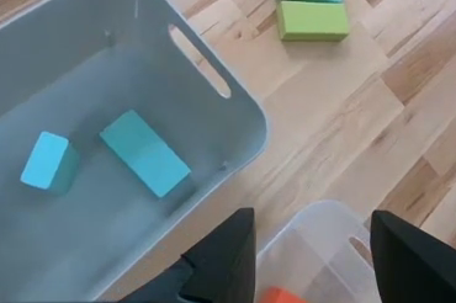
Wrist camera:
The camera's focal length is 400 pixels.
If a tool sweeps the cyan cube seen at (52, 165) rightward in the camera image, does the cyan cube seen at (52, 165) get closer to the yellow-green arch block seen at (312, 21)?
yes
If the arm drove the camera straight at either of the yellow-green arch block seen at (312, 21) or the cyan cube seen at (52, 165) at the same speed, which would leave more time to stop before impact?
the yellow-green arch block
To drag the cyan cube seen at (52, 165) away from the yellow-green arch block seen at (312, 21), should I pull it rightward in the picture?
no
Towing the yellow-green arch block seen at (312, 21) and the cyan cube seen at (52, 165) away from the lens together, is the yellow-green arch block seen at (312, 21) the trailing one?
no
